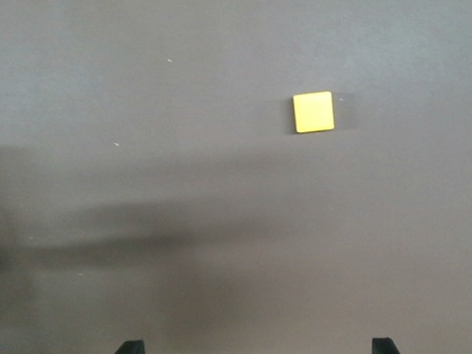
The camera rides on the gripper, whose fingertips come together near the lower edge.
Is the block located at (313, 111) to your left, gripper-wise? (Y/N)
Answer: N.
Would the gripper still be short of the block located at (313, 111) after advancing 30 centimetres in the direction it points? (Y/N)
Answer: Y.
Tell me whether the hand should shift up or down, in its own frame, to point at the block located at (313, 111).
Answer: Up.
